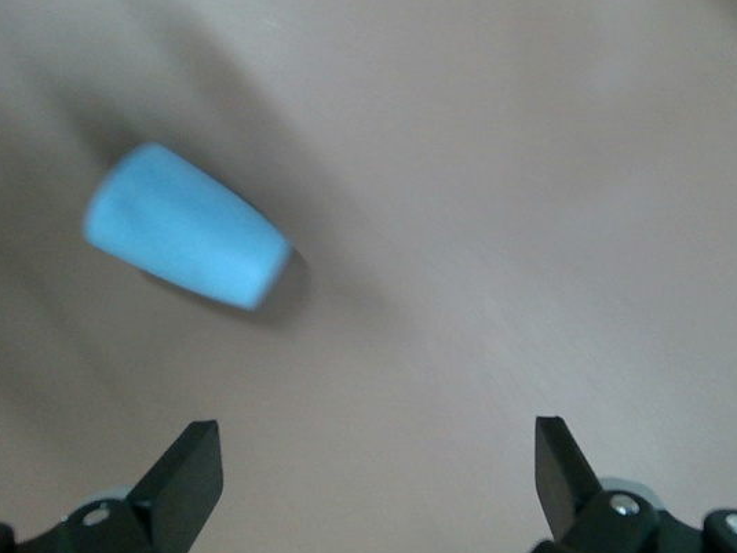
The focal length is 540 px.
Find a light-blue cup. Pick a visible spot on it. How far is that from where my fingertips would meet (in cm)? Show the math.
Where the fingertips would meet: pixel (378, 426), depth ~ 16.4 cm
Light-blue cup: pixel (157, 215), depth ~ 32.1 cm
Forward = object depth - fingertip depth = 32.1 - 16.4 = 15.7 cm
Right of the fingertips ~ -14.4 cm
Down from the fingertips ~ -7.0 cm
Straight-line distance = sqrt(forward**2 + right**2 + down**2) = sqrt(15.7**2 + (-14.4)**2 + (-7.0)**2) = 22.4 cm
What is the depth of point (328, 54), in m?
0.390
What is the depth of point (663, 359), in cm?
39.4
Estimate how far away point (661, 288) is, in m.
0.396
